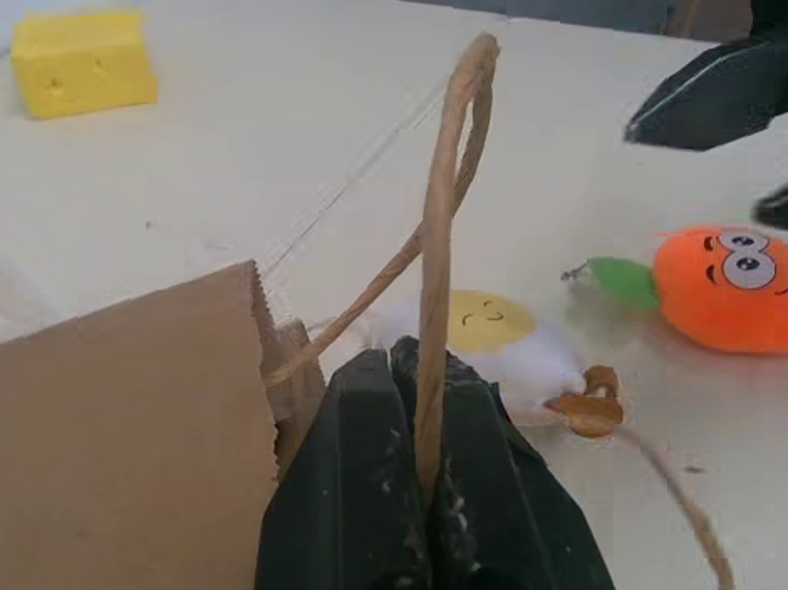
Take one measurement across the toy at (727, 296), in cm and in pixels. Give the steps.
True size ≈ 5.5 cm
Opposite edges: (712, 347), (749, 230)
Size in the image = √((749 - 712)² + (347 - 230)²) = 123 px
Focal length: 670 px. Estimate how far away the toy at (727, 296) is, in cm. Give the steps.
Depth = focal length · true size / size in the image = 670 · 5.5 / 123 = 30.0 cm
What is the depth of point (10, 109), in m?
0.513
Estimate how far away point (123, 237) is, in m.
0.382
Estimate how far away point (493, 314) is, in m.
0.267
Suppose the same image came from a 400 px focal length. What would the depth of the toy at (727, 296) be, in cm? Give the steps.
Depth = focal length · true size / size in the image = 400 · 5.5 / 123 = 17.9 cm
